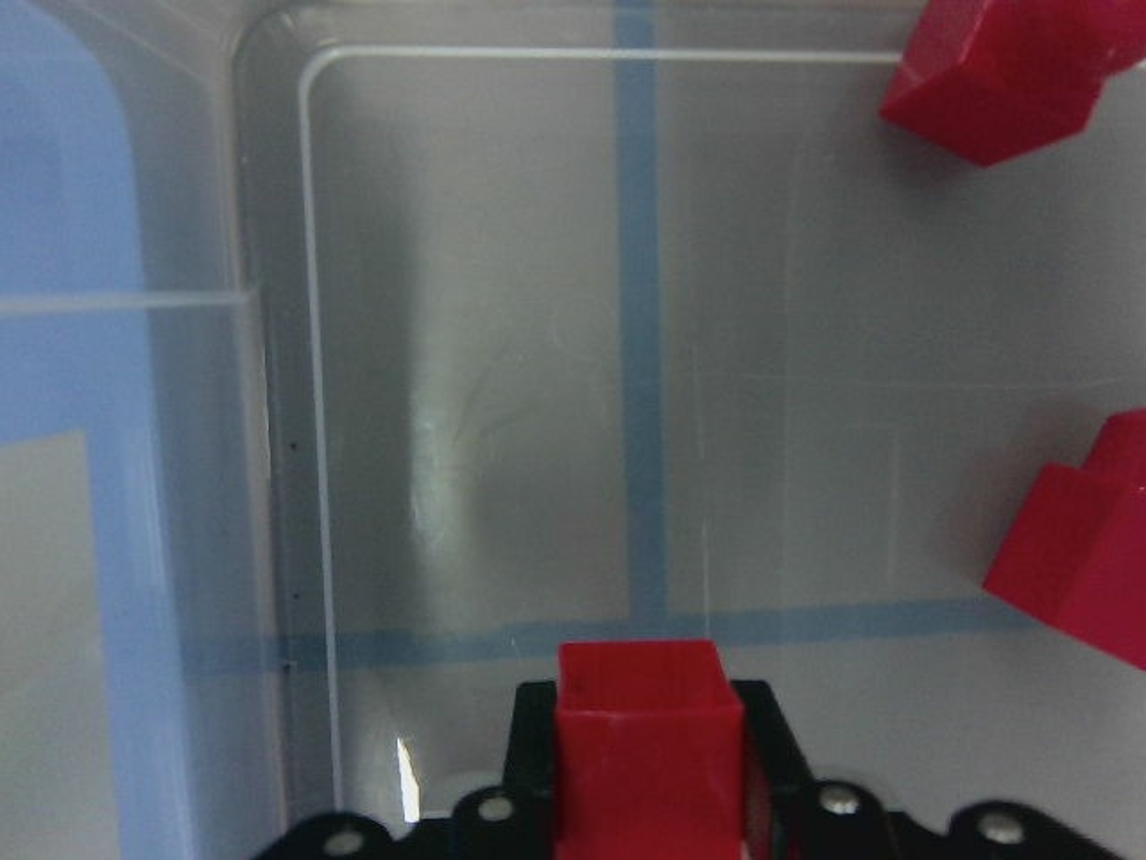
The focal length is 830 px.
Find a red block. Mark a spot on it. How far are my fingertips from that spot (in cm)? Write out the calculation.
Where the fingertips would meet: at (642, 731), depth: about 16.0 cm
Red block: at (650, 712), depth: about 13.2 cm
Forward = object depth - fingertip depth = 13.2 - 16.0 = -2.8 cm
Right of the fingertips: about -0.1 cm
Down from the fingertips: about -1.3 cm
Straight-line distance = sqrt(forward^2 + right^2 + down^2) = sqrt((-2.8)^2 + (-0.1)^2 + (-1.3)^2) = 3.1 cm
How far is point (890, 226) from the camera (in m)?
0.21
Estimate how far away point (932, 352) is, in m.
0.21
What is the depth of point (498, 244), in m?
0.20
